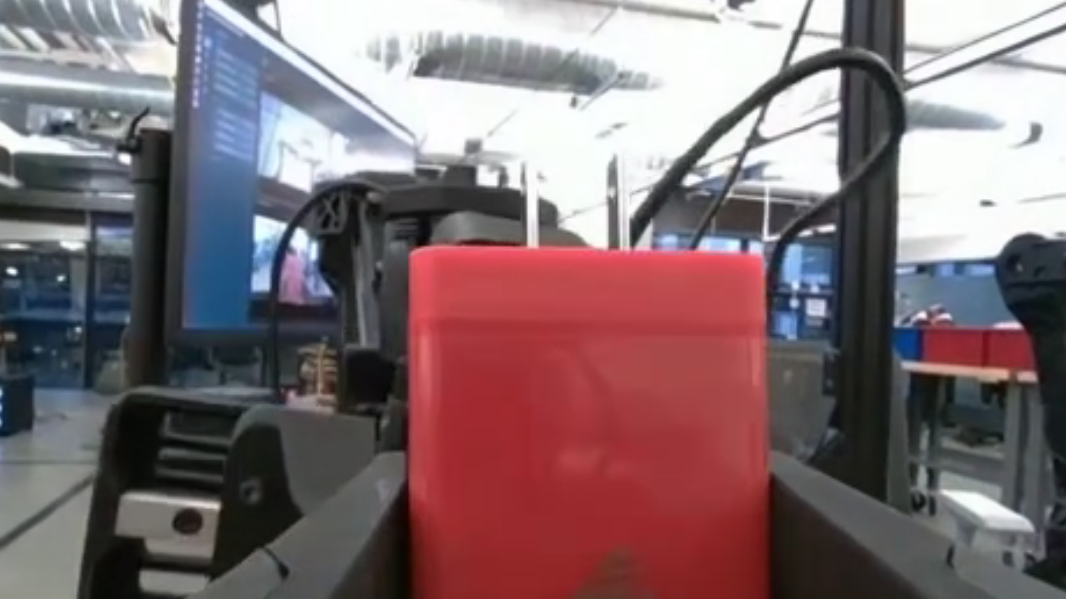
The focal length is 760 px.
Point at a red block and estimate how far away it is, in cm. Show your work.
Position in the image: (591, 421)
Edge pixels: (409, 484), (767, 480)
Size in pixels = √((767 − 409)² + (484 − 480)²) = 358 px
Actual size ≈ 4.5 cm
Distance = focal length × actual size / size in pixels = 760 × 4.5 / 358 = 9.6 cm
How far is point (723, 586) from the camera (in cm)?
9.3
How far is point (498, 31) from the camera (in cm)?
441.7
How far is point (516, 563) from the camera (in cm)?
9.1
